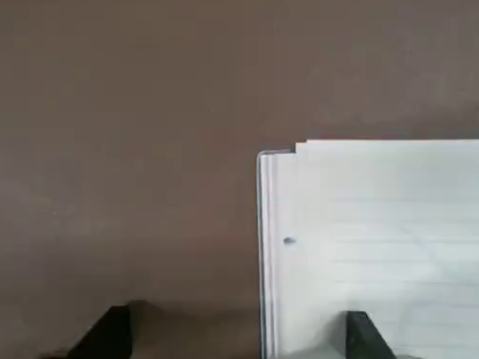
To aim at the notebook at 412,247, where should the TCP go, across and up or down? 6.6 cm to the right / 3.2 cm up
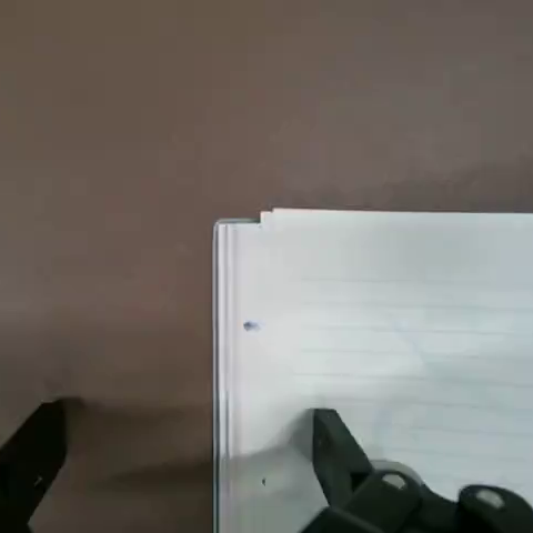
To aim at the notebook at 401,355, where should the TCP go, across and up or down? 7.0 cm to the right / 2.5 cm up
